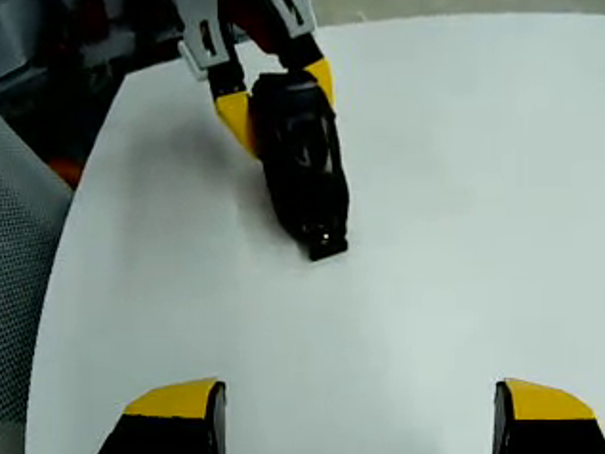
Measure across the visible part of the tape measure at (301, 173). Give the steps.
True size ≈ 11.2 cm
Endpoints: (283, 74), (317, 257)
Apparent size = √((317 − 283)² + (257 − 74)²) = 186 px
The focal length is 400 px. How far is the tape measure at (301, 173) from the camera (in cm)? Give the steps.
Distance from the camera = focal length × true size / apparent size = 400 × 11.2 / 186 = 24.1 cm
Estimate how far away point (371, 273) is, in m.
0.22
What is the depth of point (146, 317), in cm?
19.5
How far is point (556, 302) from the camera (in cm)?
19.6
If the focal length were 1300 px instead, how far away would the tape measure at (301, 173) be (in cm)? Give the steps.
Distance from the camera = focal length × true size / apparent size = 1300 × 11.2 / 186 = 78.3 cm
